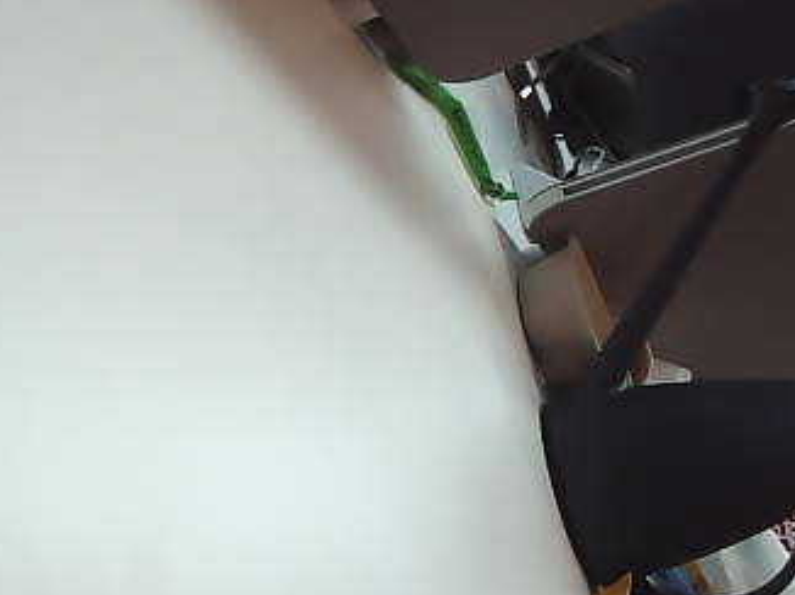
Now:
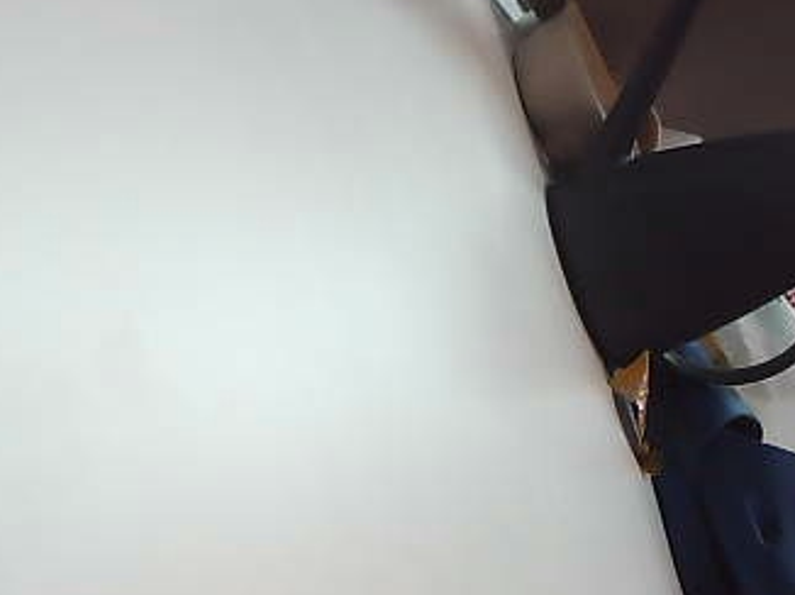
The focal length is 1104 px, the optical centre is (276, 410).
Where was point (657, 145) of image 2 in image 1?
[648, 378]
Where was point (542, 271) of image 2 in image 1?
[533, 488]
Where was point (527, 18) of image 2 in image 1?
[533, 249]
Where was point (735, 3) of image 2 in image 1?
[726, 254]
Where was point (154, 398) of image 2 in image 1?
out of view
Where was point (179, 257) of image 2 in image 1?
[206, 477]
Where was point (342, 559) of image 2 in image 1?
out of view
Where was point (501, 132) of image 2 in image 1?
[502, 355]
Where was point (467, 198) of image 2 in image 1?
[466, 418]
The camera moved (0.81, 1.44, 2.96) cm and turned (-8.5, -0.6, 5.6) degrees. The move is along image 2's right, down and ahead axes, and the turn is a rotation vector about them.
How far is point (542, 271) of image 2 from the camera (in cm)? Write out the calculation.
Same point in image 1: (533, 488)
Lens distortion: small
With the camera's turn undone = (533, 488) rotated by (8.5, 0.6, -5.6) degrees = (544, 298)
Parallax in y = 298 − 271 = 27 px
Pixels from centre = 298 − 410 = -112 px
Depth = (focal length × move down − pixels from centre × move ahead) / parallax = (1104 × 1.44 − (-112) × 2.96) / 27 = (1589.76 − (-331.52)) / 27 = 1921.28 / 27 = 71.2 cm
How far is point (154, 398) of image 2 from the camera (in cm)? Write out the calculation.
Same point in image 1: out of view, so can't triangulate
Depth by eye ≈ 26.2 cm
